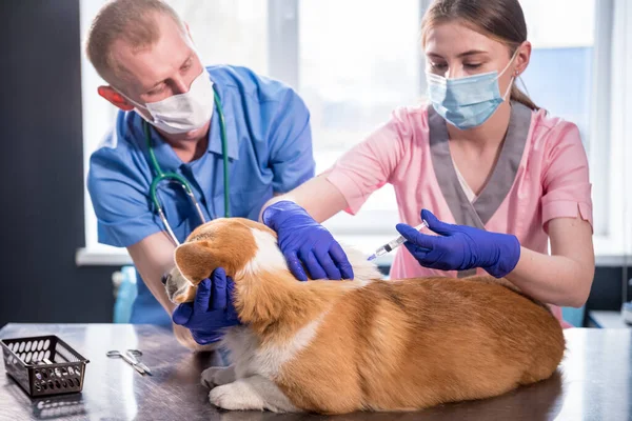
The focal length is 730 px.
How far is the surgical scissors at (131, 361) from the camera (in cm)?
167.1
